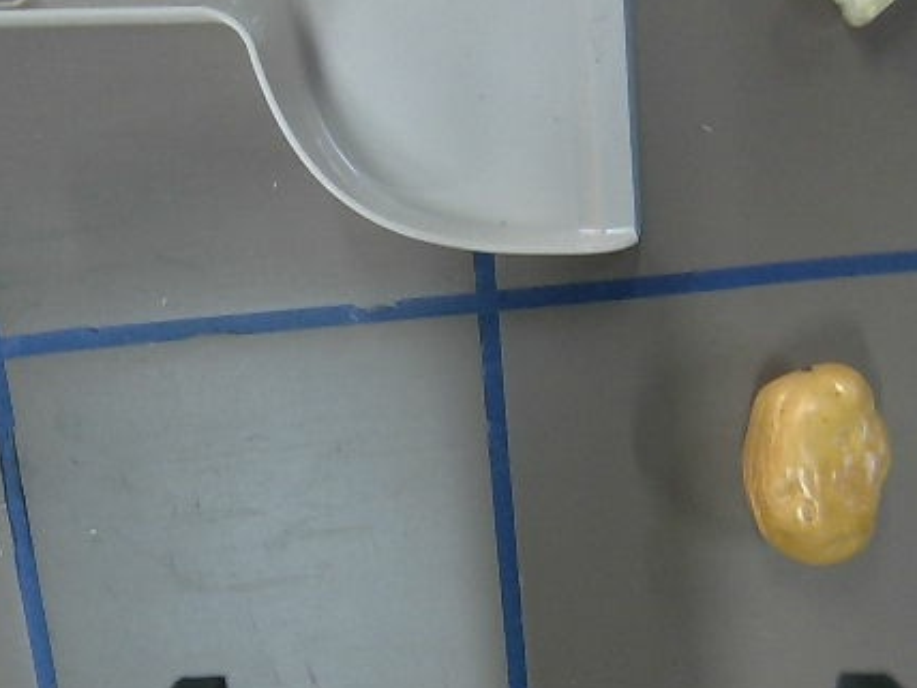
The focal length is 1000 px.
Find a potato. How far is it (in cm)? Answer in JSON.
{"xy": [815, 451], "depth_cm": 43.6}
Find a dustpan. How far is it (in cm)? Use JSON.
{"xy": [444, 84], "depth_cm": 45.3}
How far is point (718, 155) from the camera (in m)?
0.46
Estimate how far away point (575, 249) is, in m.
0.46
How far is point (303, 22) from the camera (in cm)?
45.1
